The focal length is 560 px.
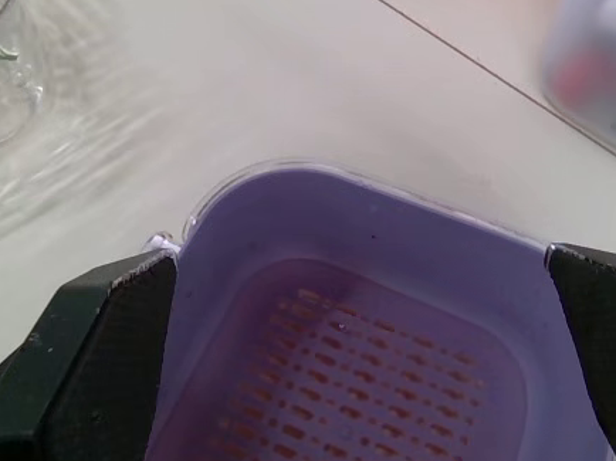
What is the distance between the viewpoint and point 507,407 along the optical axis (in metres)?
0.211

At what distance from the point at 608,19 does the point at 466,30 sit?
10.9cm

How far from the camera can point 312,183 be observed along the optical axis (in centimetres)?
19.3

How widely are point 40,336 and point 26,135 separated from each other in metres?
0.267

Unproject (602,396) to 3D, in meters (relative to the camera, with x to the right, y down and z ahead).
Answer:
(0.044, 0.025, 0.082)

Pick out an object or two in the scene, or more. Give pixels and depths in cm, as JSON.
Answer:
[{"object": "colander", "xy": [352, 390], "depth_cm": 21.8}]

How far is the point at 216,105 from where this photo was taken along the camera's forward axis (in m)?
0.309

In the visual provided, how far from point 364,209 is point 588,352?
0.390ft

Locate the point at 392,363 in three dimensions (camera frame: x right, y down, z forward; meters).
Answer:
(0.033, 0.053, 0.222)

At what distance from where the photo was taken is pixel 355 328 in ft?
0.748

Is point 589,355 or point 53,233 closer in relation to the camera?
point 589,355

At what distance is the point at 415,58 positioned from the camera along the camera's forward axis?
33.1 cm

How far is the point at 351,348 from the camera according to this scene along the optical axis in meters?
0.225

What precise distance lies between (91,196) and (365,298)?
0.147 m

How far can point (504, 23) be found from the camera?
0.348 meters

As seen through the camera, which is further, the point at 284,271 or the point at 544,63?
the point at 544,63

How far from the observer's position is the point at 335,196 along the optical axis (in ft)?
0.650

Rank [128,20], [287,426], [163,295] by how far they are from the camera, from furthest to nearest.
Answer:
[128,20] → [287,426] → [163,295]
